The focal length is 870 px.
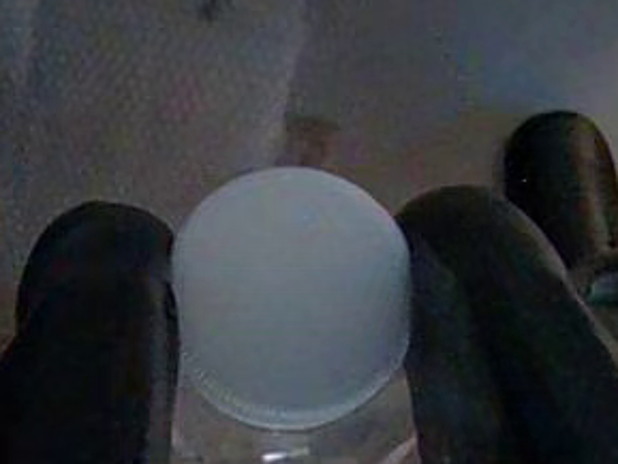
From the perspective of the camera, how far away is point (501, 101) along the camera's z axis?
2.036ft

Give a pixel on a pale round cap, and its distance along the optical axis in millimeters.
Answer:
(294,294), 97 millimeters

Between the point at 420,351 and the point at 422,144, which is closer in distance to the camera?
the point at 420,351

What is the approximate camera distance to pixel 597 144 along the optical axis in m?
0.61

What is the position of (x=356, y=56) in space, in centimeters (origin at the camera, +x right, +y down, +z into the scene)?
(3.3, -12.5, 62.3)

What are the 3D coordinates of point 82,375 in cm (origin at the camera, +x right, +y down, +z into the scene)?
(-1.8, 1.1, 6.9)

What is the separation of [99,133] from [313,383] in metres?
0.59

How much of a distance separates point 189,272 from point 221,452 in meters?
0.02

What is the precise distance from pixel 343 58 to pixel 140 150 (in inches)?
6.59

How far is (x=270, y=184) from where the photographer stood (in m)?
0.10

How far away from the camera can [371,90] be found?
0.63 meters

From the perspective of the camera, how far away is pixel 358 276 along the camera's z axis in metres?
0.10

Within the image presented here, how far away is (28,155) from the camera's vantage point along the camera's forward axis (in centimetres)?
67.0

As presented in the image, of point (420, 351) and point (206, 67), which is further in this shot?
point (206, 67)

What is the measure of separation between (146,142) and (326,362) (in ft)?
1.89

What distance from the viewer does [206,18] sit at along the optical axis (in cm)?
62.9

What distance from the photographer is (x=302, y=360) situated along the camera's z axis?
9.6cm
